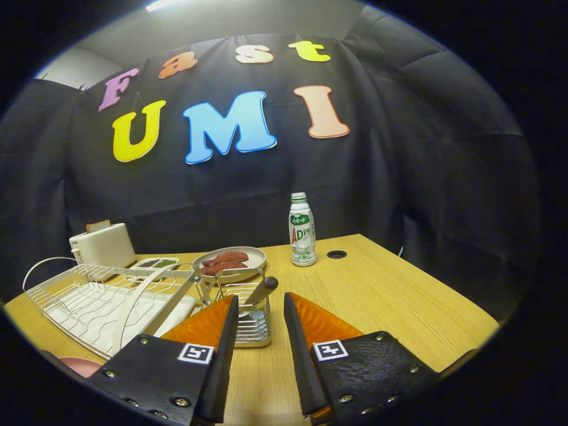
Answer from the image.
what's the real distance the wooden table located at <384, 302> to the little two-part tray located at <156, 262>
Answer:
Approx. 61.6 cm
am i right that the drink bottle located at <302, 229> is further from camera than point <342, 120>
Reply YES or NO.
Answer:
NO
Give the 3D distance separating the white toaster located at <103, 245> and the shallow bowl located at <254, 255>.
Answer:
Approx. 46.5 cm
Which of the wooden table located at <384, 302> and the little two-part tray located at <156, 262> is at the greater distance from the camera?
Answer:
The little two-part tray
